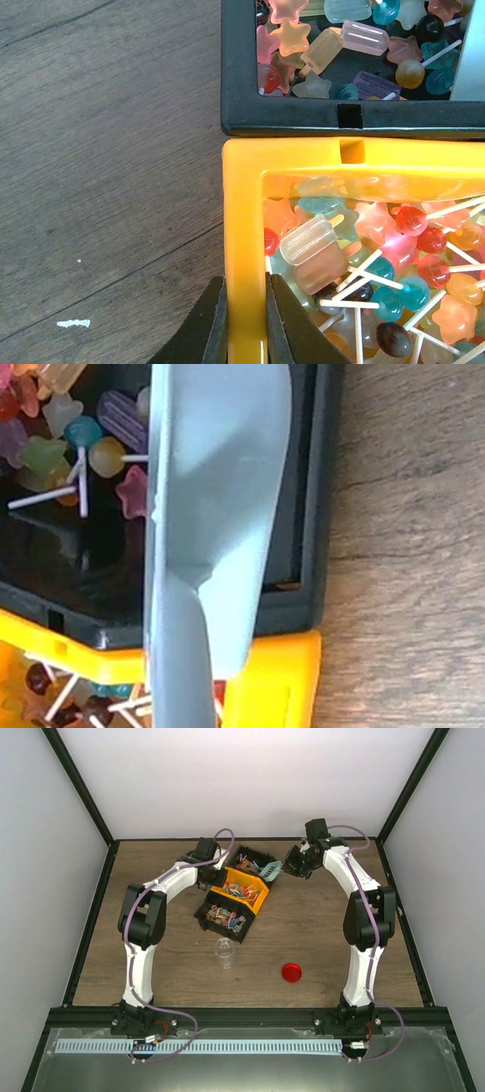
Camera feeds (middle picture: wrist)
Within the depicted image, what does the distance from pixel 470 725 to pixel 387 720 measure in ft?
0.090

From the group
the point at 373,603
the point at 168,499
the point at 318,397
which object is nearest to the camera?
the point at 168,499

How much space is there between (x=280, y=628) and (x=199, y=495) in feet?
0.249

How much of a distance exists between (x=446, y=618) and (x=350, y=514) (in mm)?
43

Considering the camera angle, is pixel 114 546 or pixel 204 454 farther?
pixel 114 546

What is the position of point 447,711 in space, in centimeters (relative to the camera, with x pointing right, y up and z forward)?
(6.5, -5.3, 22.2)

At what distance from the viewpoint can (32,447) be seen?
0.261 m

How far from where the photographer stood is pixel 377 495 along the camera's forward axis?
0.214m

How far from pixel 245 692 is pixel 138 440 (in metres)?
0.101

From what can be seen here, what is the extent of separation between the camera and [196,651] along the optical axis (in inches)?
4.13

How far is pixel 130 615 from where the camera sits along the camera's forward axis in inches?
7.26

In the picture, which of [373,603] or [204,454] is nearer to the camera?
[204,454]

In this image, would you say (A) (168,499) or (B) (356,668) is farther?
(B) (356,668)

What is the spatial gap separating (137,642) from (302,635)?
49 millimetres

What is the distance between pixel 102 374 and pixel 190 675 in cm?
17.9

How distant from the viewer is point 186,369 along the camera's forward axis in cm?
12.3

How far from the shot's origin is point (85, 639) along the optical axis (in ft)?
0.603

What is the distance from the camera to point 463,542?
0.667 feet

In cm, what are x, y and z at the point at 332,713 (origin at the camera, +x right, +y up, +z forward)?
(3.2, -6.0, 24.6)

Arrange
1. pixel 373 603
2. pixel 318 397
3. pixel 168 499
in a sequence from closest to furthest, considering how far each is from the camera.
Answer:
1. pixel 168 499
2. pixel 318 397
3. pixel 373 603

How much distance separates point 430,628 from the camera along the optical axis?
0.217 metres

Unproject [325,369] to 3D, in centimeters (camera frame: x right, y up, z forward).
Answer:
(2.0, 4.4, 16.8)

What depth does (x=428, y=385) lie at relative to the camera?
0.642 feet
